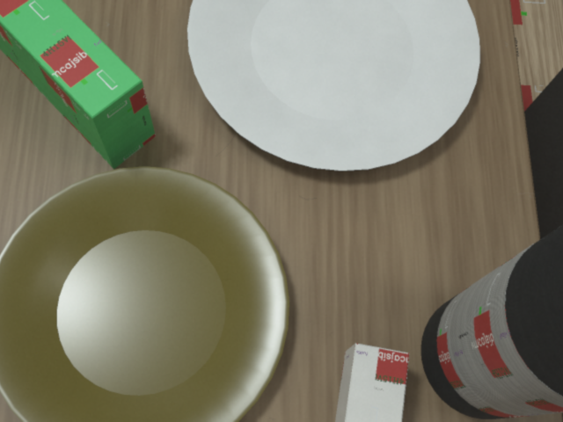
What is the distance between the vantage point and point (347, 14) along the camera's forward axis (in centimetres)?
55.7

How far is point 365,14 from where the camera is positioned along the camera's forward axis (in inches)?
22.00

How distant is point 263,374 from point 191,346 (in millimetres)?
55

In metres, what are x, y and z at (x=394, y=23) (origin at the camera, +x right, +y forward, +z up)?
(0.094, 0.558, 0.156)

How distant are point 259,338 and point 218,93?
0.19 metres

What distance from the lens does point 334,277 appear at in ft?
1.60

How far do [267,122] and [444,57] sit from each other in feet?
0.51

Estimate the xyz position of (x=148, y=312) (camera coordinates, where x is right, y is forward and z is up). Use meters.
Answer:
(-0.092, 0.465, -0.070)

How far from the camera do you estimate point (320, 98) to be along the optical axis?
530 mm

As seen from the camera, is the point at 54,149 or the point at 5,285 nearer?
the point at 5,285

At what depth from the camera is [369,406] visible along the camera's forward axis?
41.6 cm

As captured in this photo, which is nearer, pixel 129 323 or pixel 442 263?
pixel 129 323

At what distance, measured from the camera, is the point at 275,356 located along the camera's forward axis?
0.45 metres

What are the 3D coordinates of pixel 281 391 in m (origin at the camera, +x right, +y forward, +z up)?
(0.000, 0.458, -0.123)

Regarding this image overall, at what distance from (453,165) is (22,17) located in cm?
32.8

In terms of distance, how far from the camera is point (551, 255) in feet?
0.94

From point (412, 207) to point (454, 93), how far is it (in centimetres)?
9.7

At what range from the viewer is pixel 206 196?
48.3 centimetres

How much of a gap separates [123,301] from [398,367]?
192 mm

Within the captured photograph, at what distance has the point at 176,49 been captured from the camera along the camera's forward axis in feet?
1.77
